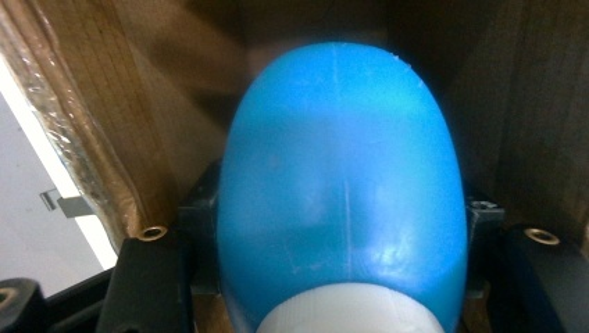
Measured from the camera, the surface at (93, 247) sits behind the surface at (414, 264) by 24.0 cm.
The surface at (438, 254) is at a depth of 6.3 cm.
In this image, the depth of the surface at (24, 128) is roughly 25.2 cm.
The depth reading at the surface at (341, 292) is 5.7 cm.
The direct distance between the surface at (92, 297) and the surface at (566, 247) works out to 10.6 cm.
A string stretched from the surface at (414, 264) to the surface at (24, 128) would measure 32.1 cm.
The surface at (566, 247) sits 6.3 cm from the camera.
